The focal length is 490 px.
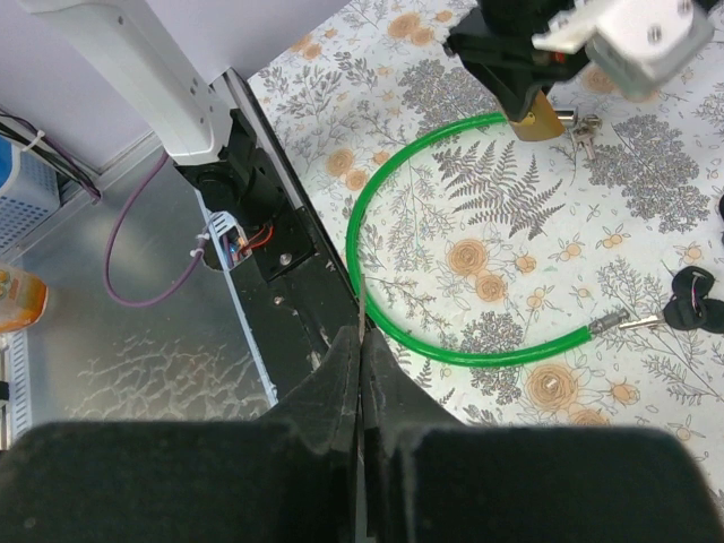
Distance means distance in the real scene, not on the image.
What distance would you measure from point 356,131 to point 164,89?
26.8 centimetres

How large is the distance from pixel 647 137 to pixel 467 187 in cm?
17.4

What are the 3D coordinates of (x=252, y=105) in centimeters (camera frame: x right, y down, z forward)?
(-16.3, -24.8, 73.3)

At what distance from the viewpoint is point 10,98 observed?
68.2 cm

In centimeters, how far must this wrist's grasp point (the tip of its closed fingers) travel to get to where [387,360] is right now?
3.7

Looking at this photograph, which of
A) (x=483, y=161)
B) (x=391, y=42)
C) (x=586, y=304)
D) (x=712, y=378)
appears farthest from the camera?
(x=391, y=42)

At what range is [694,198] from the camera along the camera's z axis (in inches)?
16.61

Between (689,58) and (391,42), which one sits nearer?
(689,58)

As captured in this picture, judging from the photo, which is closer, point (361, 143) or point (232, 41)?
point (361, 143)

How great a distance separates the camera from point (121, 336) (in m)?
0.64

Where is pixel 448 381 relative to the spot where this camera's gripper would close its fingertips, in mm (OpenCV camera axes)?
(79, 81, 297)

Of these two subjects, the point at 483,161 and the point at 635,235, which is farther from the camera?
the point at 483,161

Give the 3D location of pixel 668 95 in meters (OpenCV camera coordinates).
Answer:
(0.297, -0.171, 0.469)

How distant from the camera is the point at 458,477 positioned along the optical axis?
3.2 cm

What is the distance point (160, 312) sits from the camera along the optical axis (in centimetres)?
62.7

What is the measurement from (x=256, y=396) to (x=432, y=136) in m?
0.35

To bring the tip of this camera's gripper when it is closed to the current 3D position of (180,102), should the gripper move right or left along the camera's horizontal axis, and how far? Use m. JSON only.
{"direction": "left", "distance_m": 0.154}

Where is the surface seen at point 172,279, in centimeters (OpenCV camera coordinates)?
(-24.8, 1.1, 64.1)

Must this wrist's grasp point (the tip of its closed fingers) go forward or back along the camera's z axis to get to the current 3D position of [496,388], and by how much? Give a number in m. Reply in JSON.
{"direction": "forward", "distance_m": 0.278}

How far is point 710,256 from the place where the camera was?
0.40m

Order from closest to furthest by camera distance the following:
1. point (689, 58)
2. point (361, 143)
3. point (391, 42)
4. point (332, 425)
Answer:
1. point (332, 425)
2. point (689, 58)
3. point (361, 143)
4. point (391, 42)

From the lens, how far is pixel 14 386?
2.254 ft

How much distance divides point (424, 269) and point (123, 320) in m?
0.41

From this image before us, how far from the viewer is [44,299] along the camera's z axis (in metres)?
0.73

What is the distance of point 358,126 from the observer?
2.032ft

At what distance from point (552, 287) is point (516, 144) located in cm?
16.7
